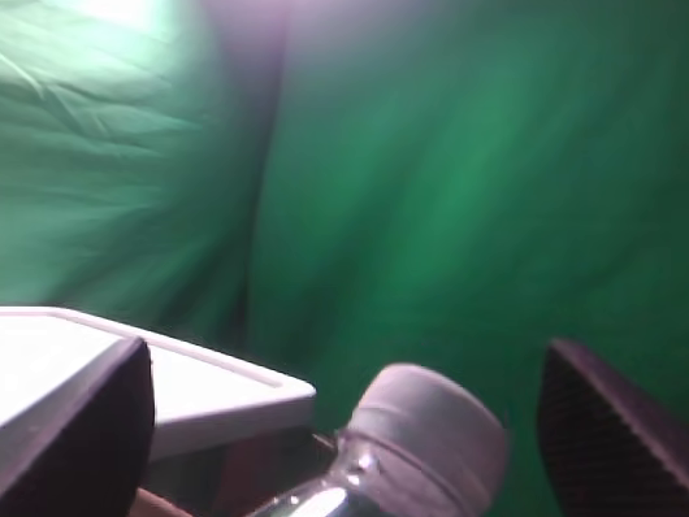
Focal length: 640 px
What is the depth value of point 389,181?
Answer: ~55.0 centimetres
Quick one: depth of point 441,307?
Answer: ~52.7 centimetres
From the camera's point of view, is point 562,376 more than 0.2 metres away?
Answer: no
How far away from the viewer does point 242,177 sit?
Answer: ~61.2 centimetres
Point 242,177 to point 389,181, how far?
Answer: ~15.1 centimetres
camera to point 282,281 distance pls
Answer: ~61.6 centimetres
